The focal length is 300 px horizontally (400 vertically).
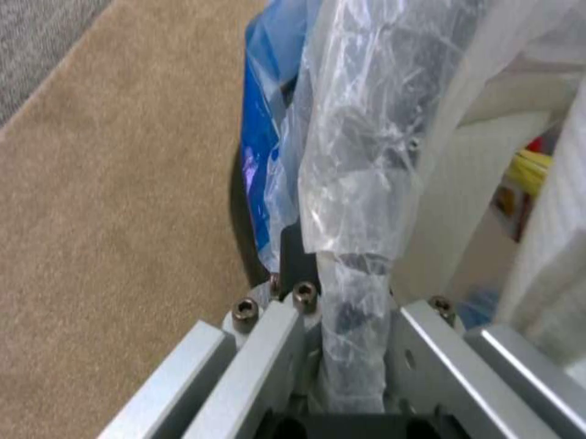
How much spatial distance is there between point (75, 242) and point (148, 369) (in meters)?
0.151

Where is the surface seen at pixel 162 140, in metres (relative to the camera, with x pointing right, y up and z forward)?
(-0.195, 0.092, 0.449)

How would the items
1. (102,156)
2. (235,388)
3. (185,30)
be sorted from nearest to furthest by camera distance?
1. (235,388)
2. (102,156)
3. (185,30)

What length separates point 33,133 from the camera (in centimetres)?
38.9

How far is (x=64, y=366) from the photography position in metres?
0.337

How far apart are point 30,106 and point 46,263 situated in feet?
0.556

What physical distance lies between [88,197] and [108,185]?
0.026 metres

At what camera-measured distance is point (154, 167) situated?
0.433m

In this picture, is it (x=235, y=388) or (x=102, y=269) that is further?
(x=102, y=269)

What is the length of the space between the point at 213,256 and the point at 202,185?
0.085 m

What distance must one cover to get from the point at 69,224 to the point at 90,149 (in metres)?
0.083

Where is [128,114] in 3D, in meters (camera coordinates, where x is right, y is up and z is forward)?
(-0.243, 0.119, 0.440)

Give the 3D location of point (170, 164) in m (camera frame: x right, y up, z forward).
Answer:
(-0.181, 0.064, 0.443)

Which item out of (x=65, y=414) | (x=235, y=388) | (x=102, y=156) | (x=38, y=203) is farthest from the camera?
(x=102, y=156)

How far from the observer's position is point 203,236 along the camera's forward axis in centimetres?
43.2

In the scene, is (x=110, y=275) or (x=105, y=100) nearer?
(x=110, y=275)

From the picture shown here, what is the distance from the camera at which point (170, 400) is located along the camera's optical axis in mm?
64

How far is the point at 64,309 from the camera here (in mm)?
351

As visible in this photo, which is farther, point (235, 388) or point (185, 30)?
point (185, 30)

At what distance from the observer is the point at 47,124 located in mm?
398

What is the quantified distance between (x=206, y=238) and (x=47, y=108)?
251 mm

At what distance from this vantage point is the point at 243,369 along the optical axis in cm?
7.0

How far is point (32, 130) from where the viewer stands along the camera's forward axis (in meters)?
0.390
